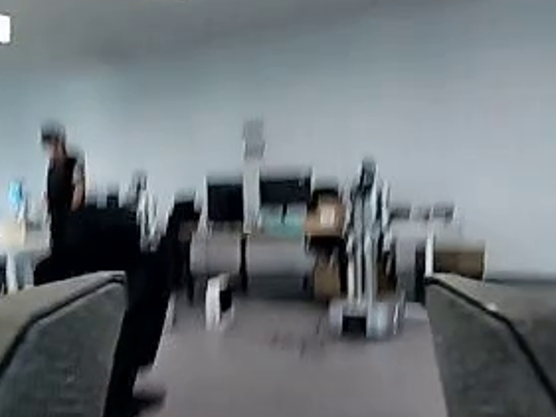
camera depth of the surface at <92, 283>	89 millimetres
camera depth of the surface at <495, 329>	73 millimetres
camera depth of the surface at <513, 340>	70 millimetres
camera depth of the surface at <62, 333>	77 millimetres
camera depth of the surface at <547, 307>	77 millimetres
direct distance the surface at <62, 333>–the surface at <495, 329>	55 millimetres
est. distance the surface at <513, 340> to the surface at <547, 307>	11 millimetres
